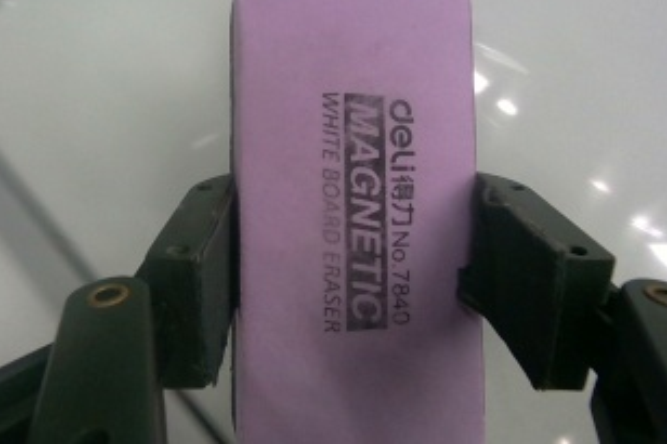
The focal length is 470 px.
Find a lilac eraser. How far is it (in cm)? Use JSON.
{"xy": [360, 351], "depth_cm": 9.0}
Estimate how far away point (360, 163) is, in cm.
9.0
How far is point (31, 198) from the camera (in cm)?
17.8
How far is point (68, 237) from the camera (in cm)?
17.4
